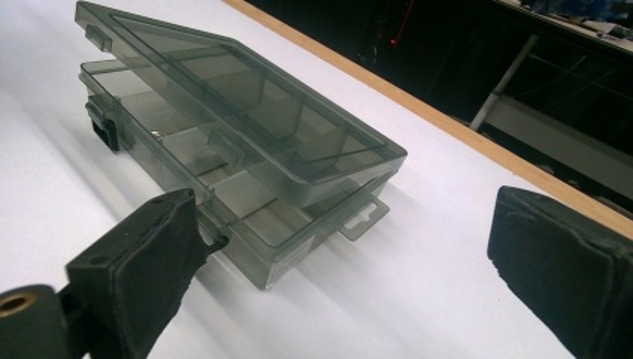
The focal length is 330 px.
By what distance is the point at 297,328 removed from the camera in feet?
0.549

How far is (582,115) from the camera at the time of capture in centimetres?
141.7

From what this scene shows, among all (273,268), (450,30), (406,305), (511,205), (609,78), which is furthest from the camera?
(450,30)

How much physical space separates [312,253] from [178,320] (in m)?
0.084

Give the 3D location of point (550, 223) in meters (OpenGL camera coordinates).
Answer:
(0.051, -0.010, -0.070)

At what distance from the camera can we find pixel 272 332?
0.162m

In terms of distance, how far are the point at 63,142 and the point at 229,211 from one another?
14.8 centimetres

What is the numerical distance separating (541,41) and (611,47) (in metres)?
0.596

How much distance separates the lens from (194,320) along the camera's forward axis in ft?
0.514

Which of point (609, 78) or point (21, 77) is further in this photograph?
point (609, 78)

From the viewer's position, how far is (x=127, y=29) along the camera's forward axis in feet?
0.663

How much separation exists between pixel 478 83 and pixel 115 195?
1.771 m

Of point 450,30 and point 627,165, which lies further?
point 450,30

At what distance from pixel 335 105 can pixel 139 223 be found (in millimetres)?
212

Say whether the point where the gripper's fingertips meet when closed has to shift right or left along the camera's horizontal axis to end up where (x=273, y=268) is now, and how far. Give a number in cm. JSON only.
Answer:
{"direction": "left", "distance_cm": 3.0}

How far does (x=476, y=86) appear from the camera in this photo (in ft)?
5.335

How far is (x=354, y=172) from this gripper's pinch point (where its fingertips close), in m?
0.070

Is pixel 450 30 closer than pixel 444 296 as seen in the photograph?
No

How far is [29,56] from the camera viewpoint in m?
0.282

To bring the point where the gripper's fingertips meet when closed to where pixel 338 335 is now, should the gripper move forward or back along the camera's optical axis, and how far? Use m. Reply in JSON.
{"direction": "forward", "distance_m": 0.058}

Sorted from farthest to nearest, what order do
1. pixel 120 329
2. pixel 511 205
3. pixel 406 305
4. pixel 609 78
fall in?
pixel 609 78 > pixel 406 305 > pixel 511 205 > pixel 120 329

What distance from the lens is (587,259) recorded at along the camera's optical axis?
0.062 meters

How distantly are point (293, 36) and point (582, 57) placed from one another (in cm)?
138.0

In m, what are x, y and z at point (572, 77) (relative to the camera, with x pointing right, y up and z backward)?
(1.084, 0.432, -1.360)

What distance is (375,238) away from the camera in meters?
0.229

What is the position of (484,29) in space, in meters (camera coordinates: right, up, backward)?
(0.797, 0.709, -1.523)

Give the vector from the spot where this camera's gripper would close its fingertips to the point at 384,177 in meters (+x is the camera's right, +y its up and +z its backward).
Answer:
(0.037, 0.008, -0.107)
